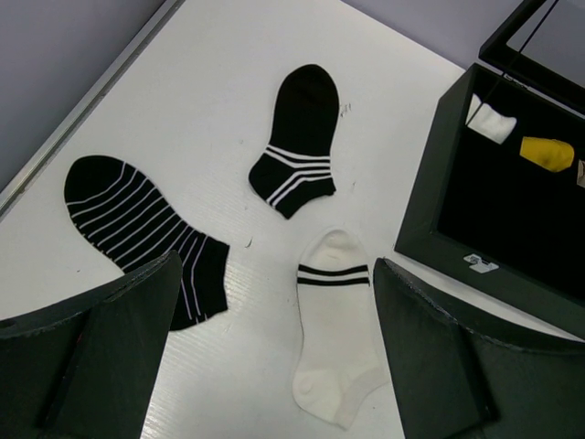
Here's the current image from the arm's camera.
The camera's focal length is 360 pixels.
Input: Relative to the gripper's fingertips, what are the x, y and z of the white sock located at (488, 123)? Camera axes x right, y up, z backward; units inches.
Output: 10.1, 5.6, -11.8
